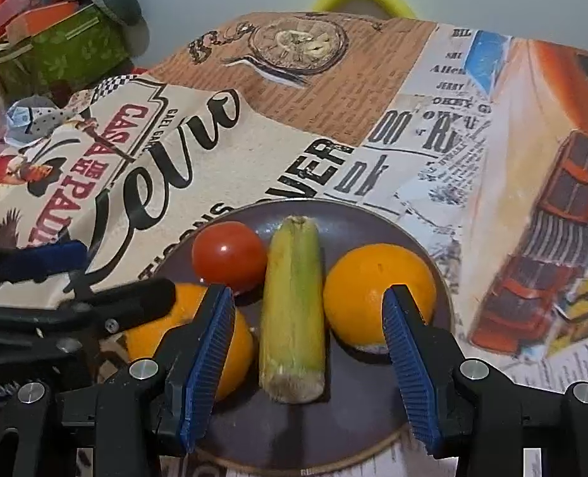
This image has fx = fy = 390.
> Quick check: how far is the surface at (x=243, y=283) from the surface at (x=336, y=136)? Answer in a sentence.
A straight line from the surface at (x=243, y=283) to the surface at (x=336, y=136) would be 199 mm long.
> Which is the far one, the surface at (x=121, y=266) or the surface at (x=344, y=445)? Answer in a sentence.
Checking the surface at (x=121, y=266) against the surface at (x=344, y=445), the farther from the camera turns out to be the surface at (x=121, y=266).
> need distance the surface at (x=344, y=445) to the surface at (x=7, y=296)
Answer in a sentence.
Measured in 3D, the distance from the surface at (x=344, y=445) to the surface at (x=7, y=296) is 277 mm.
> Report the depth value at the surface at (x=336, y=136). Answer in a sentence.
From where the picture was taken, the surface at (x=336, y=136) is about 374 mm away.
